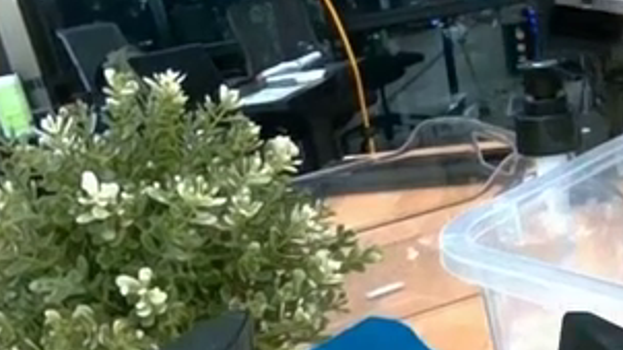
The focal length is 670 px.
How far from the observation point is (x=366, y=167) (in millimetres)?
845

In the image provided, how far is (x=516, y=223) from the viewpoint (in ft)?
0.848

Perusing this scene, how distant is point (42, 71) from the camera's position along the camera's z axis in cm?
363.9

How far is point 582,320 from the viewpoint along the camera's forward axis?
0.097 meters

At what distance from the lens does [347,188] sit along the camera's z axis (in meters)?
0.821

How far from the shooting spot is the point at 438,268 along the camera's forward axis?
1.847ft

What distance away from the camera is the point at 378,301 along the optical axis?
20.74 inches

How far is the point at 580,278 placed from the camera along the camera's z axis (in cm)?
18.9

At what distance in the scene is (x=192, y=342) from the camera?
0.289ft
